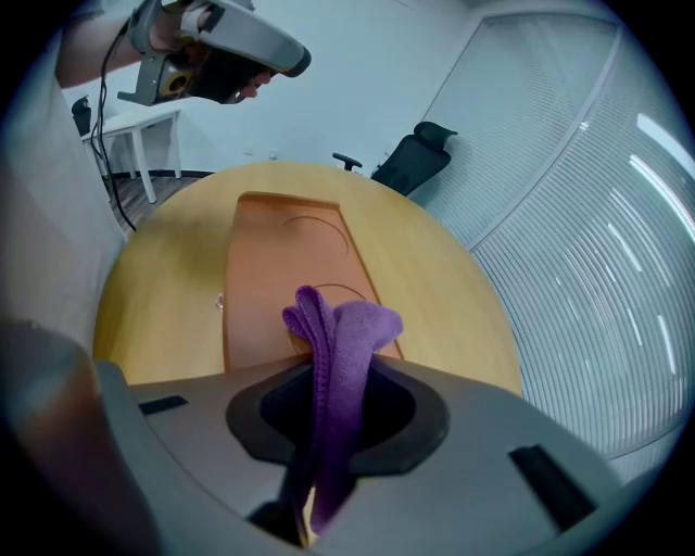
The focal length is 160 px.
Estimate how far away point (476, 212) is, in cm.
71.6
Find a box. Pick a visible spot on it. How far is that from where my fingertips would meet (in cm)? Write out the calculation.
Where the fingertips would meet: pixel (336, 351), depth ≈ 10.7 cm
Box: pixel (279, 261), depth ≈ 15.7 cm
Forward = object depth - fingertip depth = 15.7 - 10.7 = 5.0 cm
Right of the fingertips ≈ -6.0 cm
Down from the fingertips ≈ -6.6 cm
Straight-line distance = sqrt(forward^2 + right^2 + down^2) = sqrt(5.0^2 + (-6.0)^2 + (-6.6)^2) = 10.2 cm
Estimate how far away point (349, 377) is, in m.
0.08
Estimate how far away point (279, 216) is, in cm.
19.1
